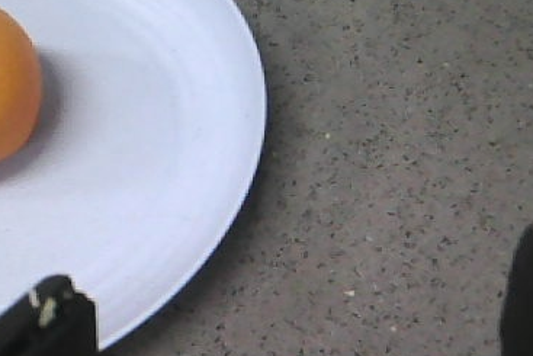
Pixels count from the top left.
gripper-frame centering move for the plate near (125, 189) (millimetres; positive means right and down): (-67, 56)
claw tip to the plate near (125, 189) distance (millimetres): 188
